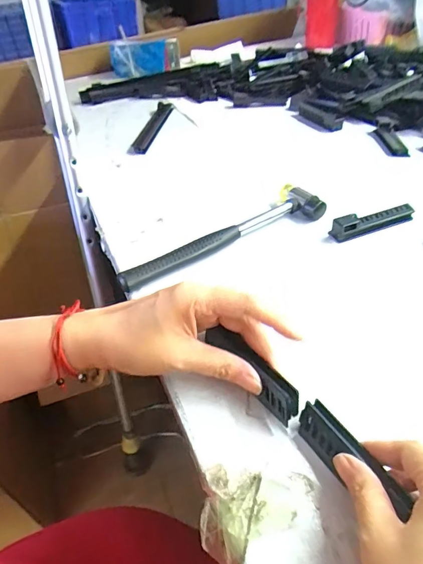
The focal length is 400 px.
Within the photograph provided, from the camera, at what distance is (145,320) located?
0.895 ft

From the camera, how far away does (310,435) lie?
0.262 metres

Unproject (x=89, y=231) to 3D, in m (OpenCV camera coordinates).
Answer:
(-0.172, -0.072, 0.570)

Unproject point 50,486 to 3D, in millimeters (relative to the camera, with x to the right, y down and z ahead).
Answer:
(-409, 519, 1020)

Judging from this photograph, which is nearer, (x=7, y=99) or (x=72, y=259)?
(x=72, y=259)

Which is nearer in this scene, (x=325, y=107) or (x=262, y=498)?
(x=262, y=498)

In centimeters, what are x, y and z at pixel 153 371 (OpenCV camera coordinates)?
(-4.0, 6.2, 27.8)

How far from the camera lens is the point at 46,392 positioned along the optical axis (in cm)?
79.6

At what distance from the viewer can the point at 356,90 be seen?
0.639 meters

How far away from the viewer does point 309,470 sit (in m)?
0.247

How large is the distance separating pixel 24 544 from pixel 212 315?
0.331 m

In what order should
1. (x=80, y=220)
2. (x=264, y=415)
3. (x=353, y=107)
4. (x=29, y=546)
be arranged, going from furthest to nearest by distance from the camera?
(x=353, y=107) → (x=80, y=220) → (x=29, y=546) → (x=264, y=415)

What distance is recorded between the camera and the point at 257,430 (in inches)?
10.77

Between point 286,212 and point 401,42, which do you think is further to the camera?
point 401,42

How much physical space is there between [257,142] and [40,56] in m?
0.419

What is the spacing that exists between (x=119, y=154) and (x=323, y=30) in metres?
0.697

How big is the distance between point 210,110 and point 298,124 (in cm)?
19.0

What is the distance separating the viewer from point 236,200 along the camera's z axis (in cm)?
79.1

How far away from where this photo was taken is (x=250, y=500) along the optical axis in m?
0.237

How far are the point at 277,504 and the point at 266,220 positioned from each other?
0.296 m

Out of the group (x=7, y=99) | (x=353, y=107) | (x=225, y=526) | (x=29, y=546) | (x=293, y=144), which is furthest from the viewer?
(x=7, y=99)

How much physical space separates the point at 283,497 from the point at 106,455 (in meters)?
0.909

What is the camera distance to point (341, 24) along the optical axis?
0.983m
